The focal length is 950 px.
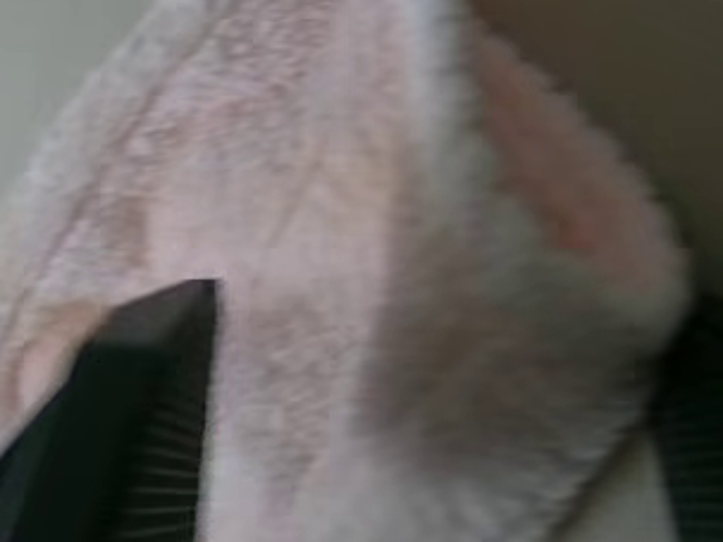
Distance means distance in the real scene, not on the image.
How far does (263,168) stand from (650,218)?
60 mm

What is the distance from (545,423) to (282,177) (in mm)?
52

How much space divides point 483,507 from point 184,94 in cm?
7.8

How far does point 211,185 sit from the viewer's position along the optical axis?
139 millimetres

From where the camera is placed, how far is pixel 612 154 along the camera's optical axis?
88mm

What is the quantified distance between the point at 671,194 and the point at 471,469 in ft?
0.11

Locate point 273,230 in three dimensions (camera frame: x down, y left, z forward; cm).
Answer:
(-0.6, 1.2, 12.8)

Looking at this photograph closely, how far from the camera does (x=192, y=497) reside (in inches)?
3.26

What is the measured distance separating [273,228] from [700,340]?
0.06 m

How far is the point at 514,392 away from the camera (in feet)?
0.30

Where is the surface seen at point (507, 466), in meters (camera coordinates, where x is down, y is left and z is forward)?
(0.019, -0.014, 0.095)

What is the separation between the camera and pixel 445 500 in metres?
0.10

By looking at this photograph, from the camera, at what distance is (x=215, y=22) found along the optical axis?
5.30 inches

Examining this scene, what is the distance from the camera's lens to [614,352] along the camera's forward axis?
3.39 inches

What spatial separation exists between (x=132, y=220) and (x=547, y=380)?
0.09m

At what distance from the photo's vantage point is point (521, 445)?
93mm

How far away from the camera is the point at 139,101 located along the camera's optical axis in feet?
0.49

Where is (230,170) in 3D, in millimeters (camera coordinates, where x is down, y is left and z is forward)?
(-15, 19, 136)
